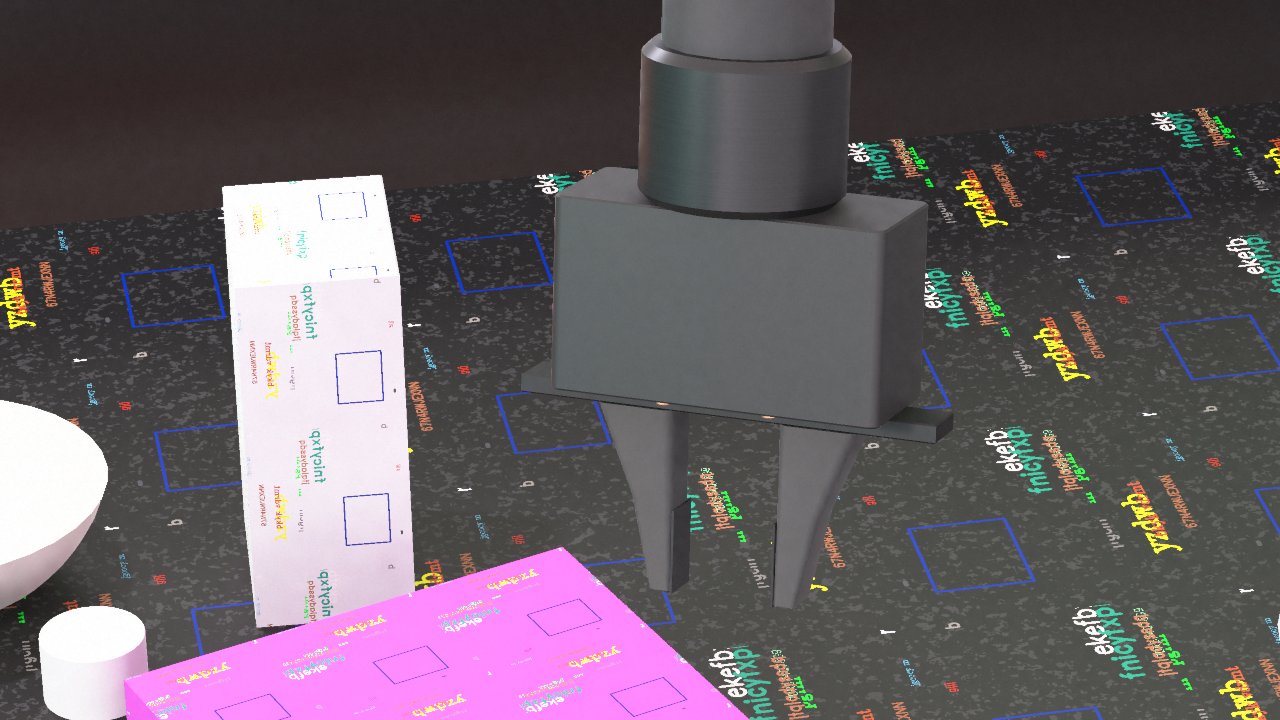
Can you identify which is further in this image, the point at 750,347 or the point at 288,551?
the point at 288,551

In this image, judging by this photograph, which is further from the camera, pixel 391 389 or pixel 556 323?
pixel 391 389

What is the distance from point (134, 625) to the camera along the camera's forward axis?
2116 millimetres

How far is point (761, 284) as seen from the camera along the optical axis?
1.572 m

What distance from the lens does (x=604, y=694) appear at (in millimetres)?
2013

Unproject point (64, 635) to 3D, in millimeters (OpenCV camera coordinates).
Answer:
(-230, 110, 2111)

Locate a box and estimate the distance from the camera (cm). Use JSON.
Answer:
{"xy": [319, 396], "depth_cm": 211.8}

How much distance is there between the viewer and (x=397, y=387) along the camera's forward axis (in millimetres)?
2120

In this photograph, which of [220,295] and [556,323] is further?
[220,295]

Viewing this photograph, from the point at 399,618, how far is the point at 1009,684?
250mm

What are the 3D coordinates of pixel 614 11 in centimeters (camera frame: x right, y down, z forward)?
(-1.3, -17.3, 261.7)

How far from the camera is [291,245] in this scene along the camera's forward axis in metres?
2.119

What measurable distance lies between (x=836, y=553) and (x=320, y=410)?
0.237m

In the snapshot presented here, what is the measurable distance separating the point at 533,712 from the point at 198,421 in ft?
1.207

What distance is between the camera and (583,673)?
202.7 cm

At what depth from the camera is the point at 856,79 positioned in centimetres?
265.9

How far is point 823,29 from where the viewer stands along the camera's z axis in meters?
1.565

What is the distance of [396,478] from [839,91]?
60.8cm
